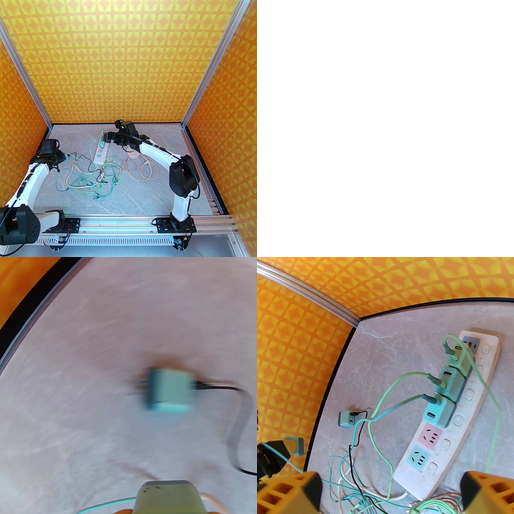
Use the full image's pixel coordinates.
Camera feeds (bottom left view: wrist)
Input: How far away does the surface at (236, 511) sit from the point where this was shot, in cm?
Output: 22.0 centimeters.
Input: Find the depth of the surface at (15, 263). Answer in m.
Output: 0.247 meters.
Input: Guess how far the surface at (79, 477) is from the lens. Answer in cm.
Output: 23.8 centimeters.
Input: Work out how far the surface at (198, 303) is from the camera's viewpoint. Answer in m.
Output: 0.281 meters.
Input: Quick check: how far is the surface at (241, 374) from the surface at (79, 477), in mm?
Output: 216 millimeters.
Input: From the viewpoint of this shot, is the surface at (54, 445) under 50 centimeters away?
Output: Yes.
